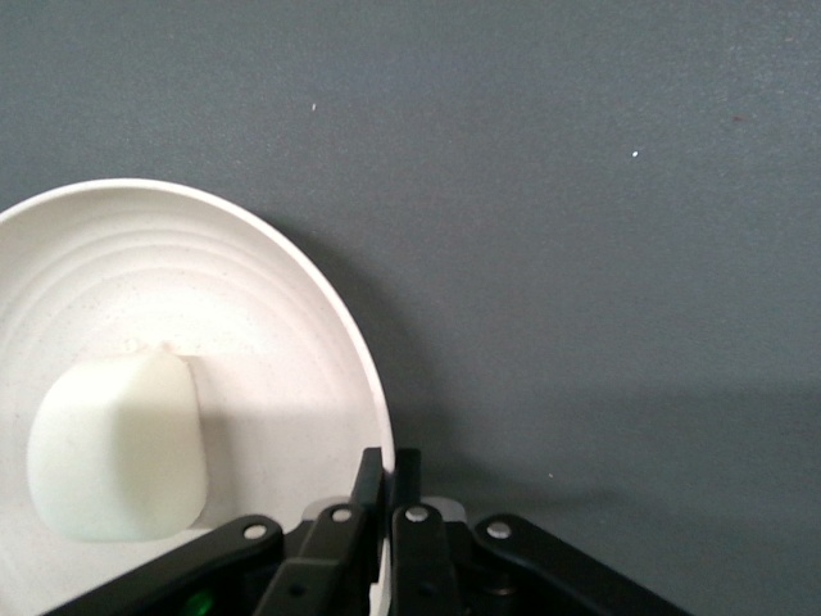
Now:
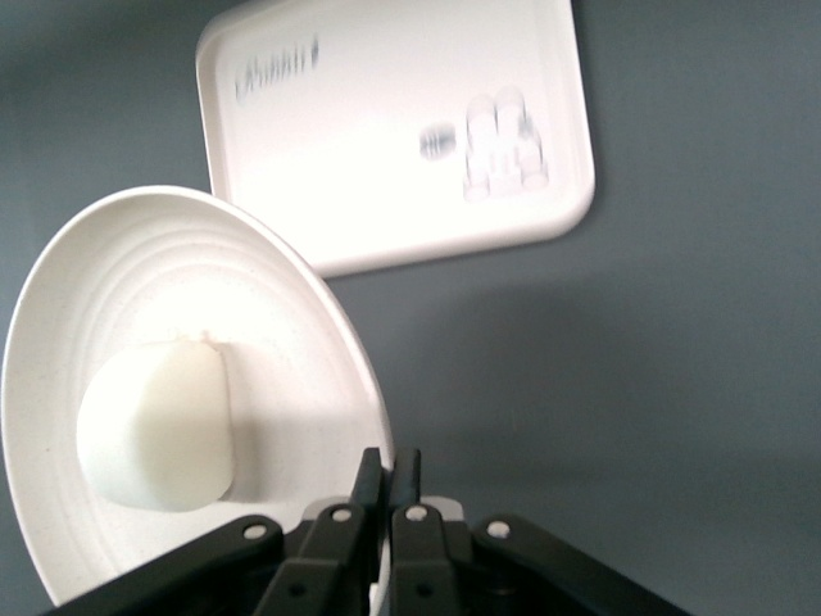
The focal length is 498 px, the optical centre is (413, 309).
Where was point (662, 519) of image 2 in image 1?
[587, 266]
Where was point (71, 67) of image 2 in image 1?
out of view
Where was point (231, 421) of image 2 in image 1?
moved
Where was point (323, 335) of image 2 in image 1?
moved
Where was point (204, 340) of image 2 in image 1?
moved
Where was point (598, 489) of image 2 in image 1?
[471, 214]
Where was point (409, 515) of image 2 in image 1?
on the gripper
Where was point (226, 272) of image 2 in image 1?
moved
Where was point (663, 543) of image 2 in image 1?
[585, 315]
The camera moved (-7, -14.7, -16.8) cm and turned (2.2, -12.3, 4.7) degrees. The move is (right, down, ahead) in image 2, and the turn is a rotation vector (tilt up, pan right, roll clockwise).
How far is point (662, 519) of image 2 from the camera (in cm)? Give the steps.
Same point in image 1: (587, 266)
Lens distortion: small
With the camera's turn undone = (587, 266) rotated by (-2.2, 12.3, -4.7) degrees = (714, 261)
Shift in y = 261 - 519 = -258 px
Pixels from centre = 261 - 309 = -48 px
Depth = (focal length * move down - pixels from centre * move ahead) / shift = (498 * (-14.7) - (-48) * (-16.8)) / (-258) = (-7320.6 - 806.4) / (-258) = -8127 / (-258) = 31.5 cm
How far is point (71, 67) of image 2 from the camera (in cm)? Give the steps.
Same point in image 1: out of view, so can't triangulate
Depth ≈ 48.0 cm
